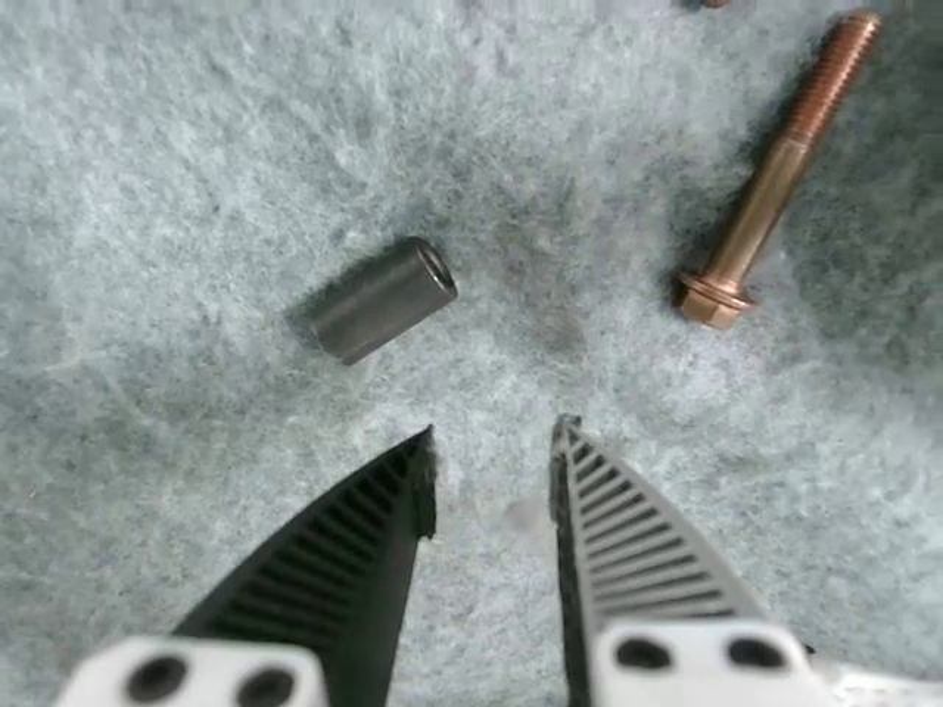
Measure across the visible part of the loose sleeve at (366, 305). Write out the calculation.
True span ≈ 3.9 cm
Edge pixels: (316, 338), (443, 257)
Apparent span = √((443 - 316)² + (338 - 257)²) = 151 px
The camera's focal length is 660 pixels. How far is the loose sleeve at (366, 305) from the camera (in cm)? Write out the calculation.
Depth = focal length · true span / apparent span = 660 · 3.9 / 151 = 17.0 cm
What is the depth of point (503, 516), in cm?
21.4
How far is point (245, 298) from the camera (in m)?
0.176
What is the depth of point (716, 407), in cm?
19.5
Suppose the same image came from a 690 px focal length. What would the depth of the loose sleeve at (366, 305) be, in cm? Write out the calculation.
Depth = focal length · true span / apparent span = 690 · 3.9 / 151 = 17.8 cm
